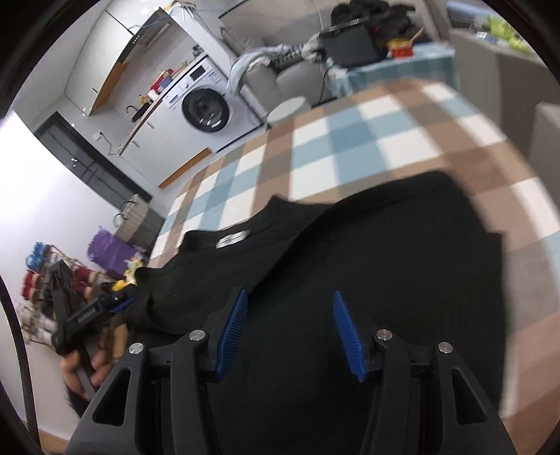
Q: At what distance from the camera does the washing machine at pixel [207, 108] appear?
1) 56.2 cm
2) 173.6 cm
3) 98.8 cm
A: 2
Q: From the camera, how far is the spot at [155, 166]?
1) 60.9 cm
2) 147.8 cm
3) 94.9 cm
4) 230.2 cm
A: 4
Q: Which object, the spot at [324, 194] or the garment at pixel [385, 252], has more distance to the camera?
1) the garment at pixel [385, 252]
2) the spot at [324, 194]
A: 2
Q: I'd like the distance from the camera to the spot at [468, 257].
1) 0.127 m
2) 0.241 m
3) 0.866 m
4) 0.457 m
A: 1
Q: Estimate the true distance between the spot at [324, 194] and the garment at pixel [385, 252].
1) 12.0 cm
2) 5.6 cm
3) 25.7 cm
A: 1
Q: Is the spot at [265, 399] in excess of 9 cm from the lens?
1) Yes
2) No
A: 1
